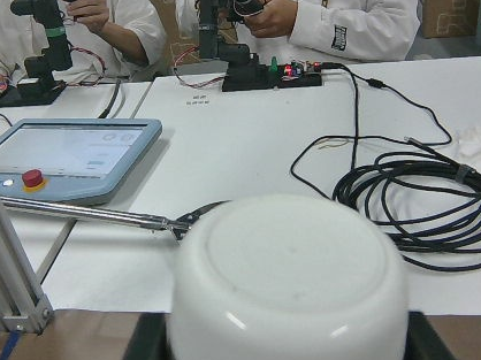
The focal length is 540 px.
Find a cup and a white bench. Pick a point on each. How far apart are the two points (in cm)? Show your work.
Cup: at (287, 312), depth ≈ 11.2 cm
White bench: at (388, 133), depth ≈ 86.6 cm
Gap across the image ≈ 23.5 cm
Depth gap = 86.6 − 11.2 = 75.4 cm
Total distance = √(gap across the image² + depth gap²) = √(23.5² + 75.4²) = 79.0 cm
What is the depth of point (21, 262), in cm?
48.4
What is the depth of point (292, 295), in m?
0.12
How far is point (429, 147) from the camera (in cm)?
80.1
